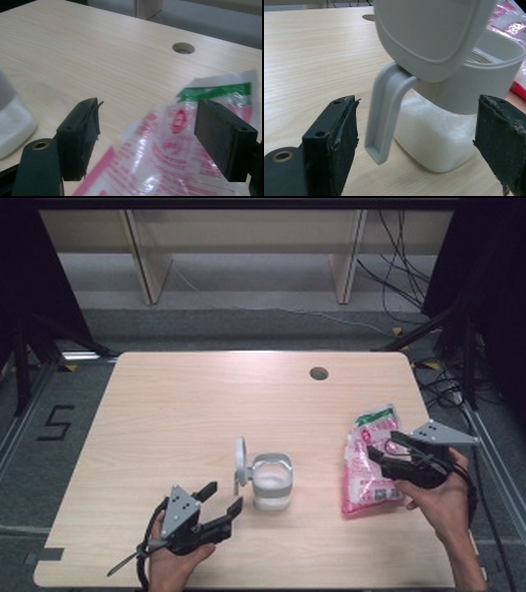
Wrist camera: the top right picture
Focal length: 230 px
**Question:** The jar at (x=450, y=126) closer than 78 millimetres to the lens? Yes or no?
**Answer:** no

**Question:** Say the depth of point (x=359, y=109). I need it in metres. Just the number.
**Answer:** 0.24

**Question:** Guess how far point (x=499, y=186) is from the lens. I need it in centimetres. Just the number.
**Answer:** 19

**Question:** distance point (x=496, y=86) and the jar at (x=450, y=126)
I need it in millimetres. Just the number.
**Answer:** 43

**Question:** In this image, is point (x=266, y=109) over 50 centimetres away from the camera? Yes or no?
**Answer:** no

